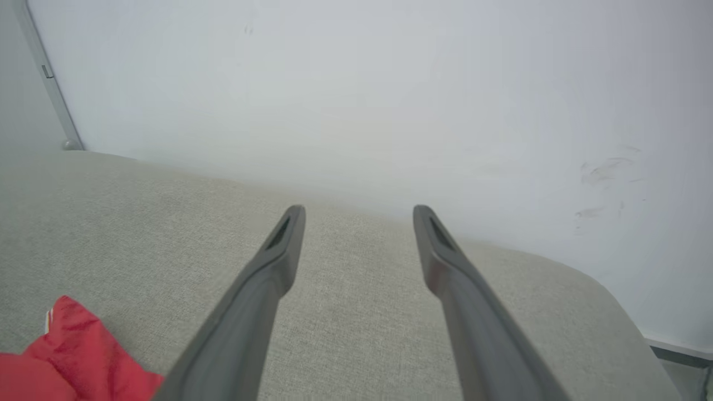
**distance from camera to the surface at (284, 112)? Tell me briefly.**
23.8 inches.

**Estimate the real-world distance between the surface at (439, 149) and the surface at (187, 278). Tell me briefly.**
It's about 19.0 inches.

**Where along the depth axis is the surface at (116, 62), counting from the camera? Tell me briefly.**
I'd say 25.7 inches.

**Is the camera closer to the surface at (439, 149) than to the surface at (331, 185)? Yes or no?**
yes

